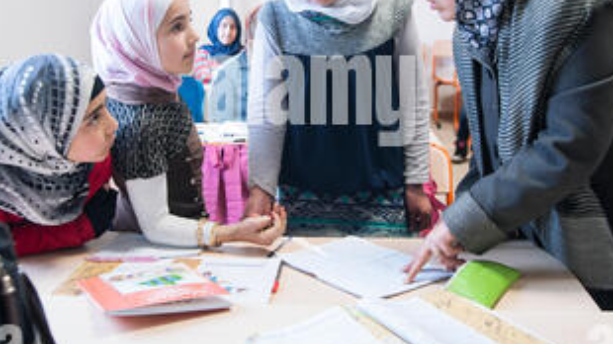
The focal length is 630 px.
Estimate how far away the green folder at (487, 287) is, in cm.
104.1
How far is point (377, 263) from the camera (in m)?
1.156
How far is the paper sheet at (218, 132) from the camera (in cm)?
245.5
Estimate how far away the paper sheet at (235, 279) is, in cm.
111.3
